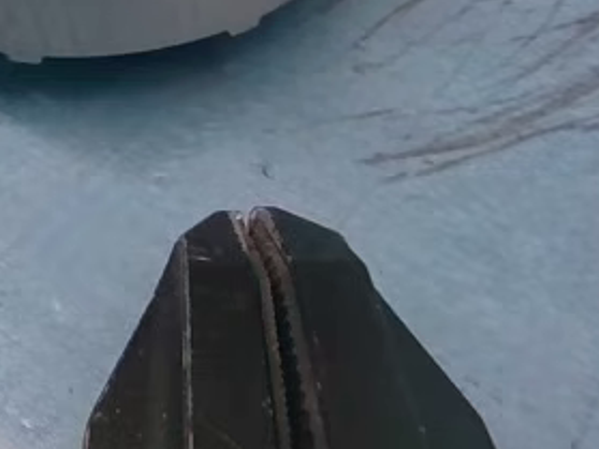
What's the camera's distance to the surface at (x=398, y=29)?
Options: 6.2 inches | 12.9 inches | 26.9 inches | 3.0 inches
6.2 inches
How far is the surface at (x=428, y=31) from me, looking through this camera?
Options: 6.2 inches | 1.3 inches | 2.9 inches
6.2 inches
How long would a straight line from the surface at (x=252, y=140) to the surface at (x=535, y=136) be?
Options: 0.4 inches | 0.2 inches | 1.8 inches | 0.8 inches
1.8 inches
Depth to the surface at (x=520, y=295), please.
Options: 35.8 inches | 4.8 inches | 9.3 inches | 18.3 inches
4.8 inches
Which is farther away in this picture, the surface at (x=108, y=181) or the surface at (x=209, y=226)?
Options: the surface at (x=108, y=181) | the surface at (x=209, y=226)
the surface at (x=108, y=181)
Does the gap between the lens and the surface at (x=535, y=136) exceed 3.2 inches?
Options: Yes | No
Yes
